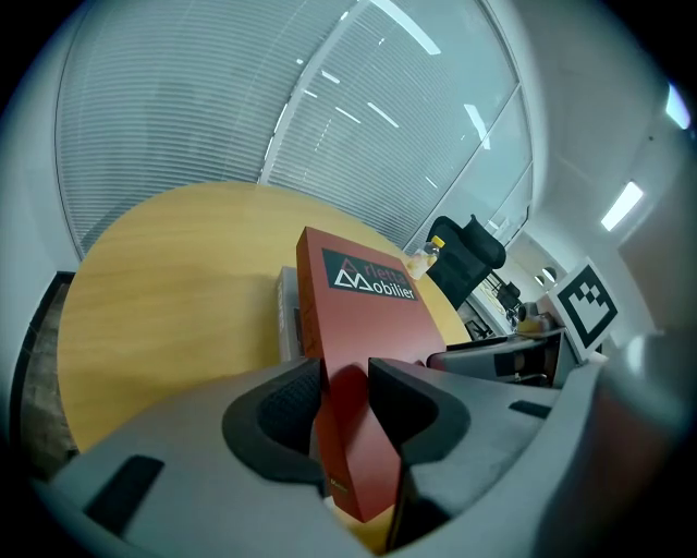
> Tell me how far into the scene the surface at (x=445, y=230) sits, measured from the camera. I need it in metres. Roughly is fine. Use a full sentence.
Along the camera's viewing axis, the surface at (x=445, y=230) is 0.76 meters out.
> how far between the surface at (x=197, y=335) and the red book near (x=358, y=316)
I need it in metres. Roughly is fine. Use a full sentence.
The surface at (x=197, y=335) and the red book near (x=358, y=316) are 0.17 meters apart.
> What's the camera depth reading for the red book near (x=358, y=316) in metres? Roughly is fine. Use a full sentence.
In this image, the depth of the red book near (x=358, y=316) is roughly 0.13 meters.
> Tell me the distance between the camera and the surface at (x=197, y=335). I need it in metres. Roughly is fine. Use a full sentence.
From where the picture was taken, the surface at (x=197, y=335) is about 0.14 meters away.
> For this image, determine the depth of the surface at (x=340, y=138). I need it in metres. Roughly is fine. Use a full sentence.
In camera coordinates, the surface at (x=340, y=138) has a depth of 0.58 meters.
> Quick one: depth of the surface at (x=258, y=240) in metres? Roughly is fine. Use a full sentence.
The z-distance from the camera to the surface at (x=258, y=240) is 0.31 meters.
